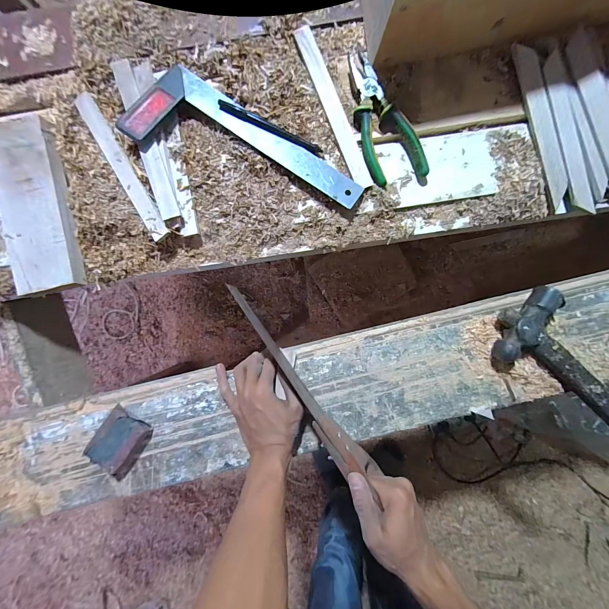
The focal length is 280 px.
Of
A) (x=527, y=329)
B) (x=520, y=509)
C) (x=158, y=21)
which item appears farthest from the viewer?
(x=520, y=509)

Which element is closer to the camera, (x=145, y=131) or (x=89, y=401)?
(x=145, y=131)

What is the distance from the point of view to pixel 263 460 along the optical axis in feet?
1.037

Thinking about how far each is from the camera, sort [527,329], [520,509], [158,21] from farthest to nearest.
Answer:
[520,509], [158,21], [527,329]

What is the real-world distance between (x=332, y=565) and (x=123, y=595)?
0.893m

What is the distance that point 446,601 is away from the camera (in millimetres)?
265

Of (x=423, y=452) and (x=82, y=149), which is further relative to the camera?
(x=423, y=452)

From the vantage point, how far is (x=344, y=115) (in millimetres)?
375

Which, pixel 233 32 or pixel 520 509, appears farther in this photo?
pixel 520 509

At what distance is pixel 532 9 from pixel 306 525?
1.277m

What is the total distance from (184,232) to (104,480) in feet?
1.170

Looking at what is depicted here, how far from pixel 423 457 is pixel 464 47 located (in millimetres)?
1056

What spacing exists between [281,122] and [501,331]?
1.321 ft

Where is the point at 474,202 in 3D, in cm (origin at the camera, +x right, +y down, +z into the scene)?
(23.9, -14.3, 39.0)

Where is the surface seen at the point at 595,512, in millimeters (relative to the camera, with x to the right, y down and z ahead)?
(906, 648, 866)

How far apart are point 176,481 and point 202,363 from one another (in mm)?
482

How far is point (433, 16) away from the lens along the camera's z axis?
311mm

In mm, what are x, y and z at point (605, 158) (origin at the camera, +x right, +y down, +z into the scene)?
(397, -193, 367)

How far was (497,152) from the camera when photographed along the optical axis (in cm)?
38.2

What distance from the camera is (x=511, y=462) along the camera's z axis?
90.6 centimetres

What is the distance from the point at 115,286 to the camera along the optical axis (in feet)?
3.079

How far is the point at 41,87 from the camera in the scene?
38.5 cm

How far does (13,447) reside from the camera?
380mm
